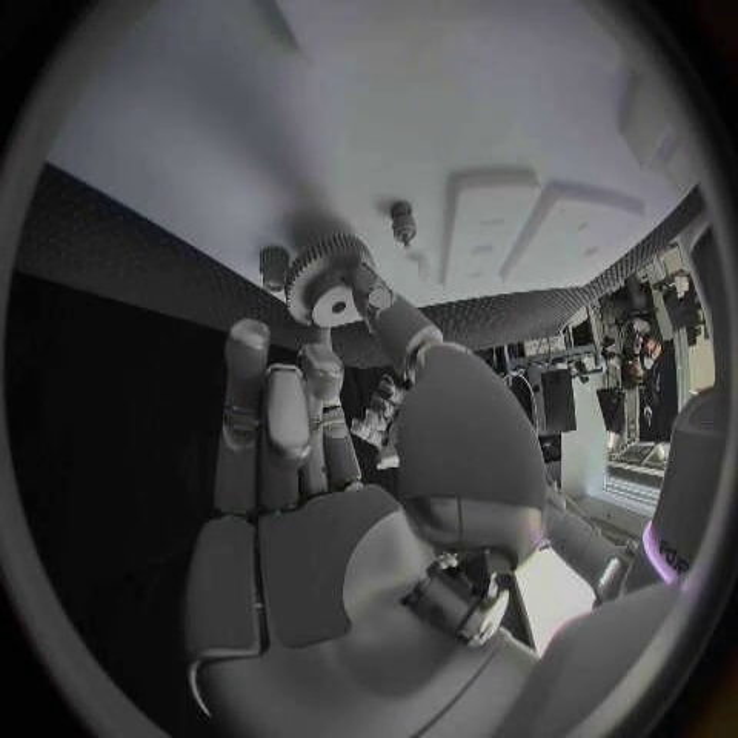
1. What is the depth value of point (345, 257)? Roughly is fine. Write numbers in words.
One hundred eleven millimetres.
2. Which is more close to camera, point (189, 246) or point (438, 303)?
Point (189, 246).
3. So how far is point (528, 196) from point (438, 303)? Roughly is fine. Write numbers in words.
One hundred sixty-nine millimetres.
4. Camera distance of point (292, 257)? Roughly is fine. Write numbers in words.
One hundred thirty-six millimetres.
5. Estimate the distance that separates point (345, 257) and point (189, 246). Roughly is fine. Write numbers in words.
One hundred nine millimetres.
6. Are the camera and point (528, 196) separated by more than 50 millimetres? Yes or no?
Yes.
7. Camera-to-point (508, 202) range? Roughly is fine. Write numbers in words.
Eighty-six millimetres.
